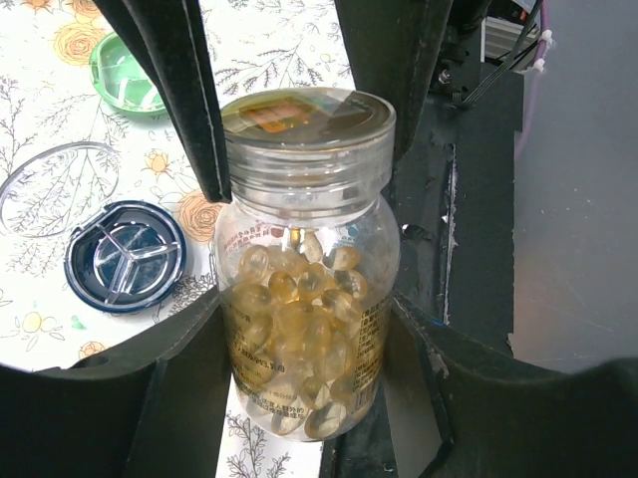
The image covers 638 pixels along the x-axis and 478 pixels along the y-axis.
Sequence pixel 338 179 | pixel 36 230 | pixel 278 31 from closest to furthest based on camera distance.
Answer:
pixel 338 179 → pixel 36 230 → pixel 278 31

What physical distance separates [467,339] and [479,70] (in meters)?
0.339

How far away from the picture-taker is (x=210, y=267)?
10.66 inches

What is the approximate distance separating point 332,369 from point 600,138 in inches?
15.35

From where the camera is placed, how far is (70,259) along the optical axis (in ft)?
0.791

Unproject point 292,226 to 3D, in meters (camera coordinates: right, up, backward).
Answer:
(-0.004, 0.004, -0.086)

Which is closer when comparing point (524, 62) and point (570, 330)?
point (570, 330)

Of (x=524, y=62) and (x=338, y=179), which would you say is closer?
(x=338, y=179)

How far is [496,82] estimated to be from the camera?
14.05 inches

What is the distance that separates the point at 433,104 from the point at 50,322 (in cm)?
33.5

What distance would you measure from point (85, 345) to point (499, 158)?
0.346m

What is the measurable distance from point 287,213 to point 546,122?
365mm

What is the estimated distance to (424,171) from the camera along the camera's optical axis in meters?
0.321

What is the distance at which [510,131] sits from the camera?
13.56 inches

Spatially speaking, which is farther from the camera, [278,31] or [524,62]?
[524,62]

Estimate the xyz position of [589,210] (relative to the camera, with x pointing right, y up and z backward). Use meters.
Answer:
(0.241, 0.028, -0.335)

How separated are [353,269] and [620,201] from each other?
0.366m

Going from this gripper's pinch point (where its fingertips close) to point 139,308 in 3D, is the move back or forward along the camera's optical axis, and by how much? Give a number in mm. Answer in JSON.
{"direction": "forward", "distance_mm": 91}

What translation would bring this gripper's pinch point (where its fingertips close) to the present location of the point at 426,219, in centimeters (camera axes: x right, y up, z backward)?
(9.2, 3.6, -16.0)

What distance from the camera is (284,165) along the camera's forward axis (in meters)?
0.076

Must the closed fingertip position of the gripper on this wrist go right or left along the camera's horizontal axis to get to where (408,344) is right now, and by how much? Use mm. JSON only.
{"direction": "right", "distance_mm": 25}

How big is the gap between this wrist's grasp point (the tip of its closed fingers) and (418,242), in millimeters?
176

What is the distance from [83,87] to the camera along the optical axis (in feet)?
0.959

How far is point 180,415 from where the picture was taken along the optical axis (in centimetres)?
8.3

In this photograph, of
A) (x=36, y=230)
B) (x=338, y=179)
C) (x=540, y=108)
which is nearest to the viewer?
(x=338, y=179)

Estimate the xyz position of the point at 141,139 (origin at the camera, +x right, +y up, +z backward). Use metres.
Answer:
(-0.126, 0.076, -0.288)

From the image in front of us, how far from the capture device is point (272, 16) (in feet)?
1.109
